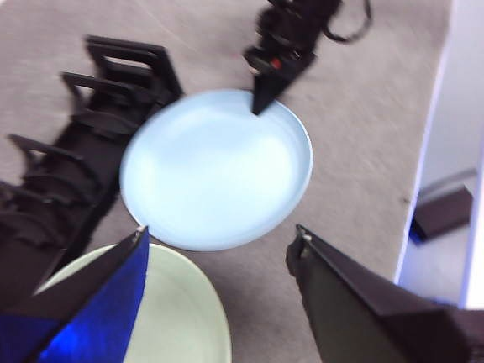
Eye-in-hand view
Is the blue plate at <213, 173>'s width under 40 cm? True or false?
true
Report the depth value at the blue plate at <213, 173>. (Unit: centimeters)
The range from the camera to the blue plate at <213, 173> is 42.0 cm.
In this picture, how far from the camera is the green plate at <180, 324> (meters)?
From the viewpoint of this photo, the green plate at <180, 324> is 0.338 m away.
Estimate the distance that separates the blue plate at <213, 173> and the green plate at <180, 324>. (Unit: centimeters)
Between the blue plate at <213, 173> and the green plate at <180, 324>, the distance is 15.7 cm.
